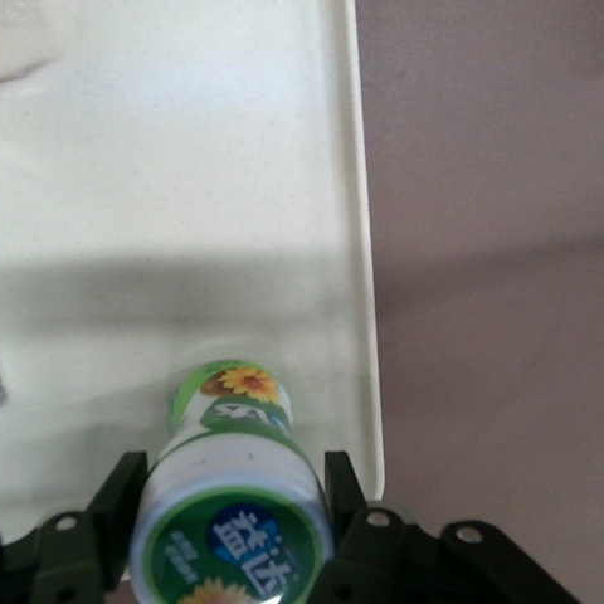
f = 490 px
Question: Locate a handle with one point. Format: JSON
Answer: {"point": null}

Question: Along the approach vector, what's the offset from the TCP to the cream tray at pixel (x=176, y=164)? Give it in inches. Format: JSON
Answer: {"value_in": 1.4}

